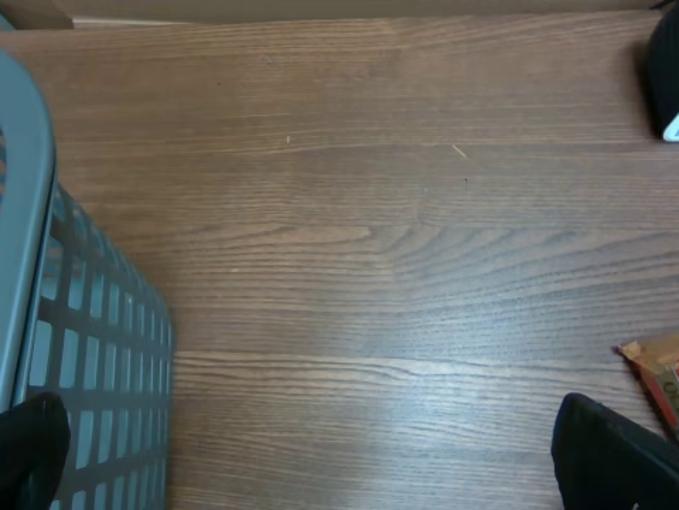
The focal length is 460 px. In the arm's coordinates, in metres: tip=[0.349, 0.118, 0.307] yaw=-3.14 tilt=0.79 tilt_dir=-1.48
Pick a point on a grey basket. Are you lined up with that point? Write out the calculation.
Grey basket: pixel (7, 310)
Going straight down, the gripper lands at: (332, 417)
Error right in the image ≈ -0.099 m
Error up in the image ≈ 0.031 m
Image right, in the arm's axes = (cos(yaw), sin(yaw)) = (cos(-3.14), sin(-3.14)) = (-1.000, -0.002)
Image up, in the arm's axes = (-sin(yaw), cos(yaw)) = (0.002, -1.000)
Move = error right · image right + error up · image up = -0.099 · (-1.000, -0.002) + 0.031 · (0.002, -1.000) = (0.099, -0.031) m
Target = tip + move = (0.349, 0.118) + (0.099, -0.031) = (0.448, 0.087) m
Distance to move = √(0.099² + (-0.031)²) = 0.104 m
Lined up (within 0.02 m)? 0.104 ≥ 0.02, so no
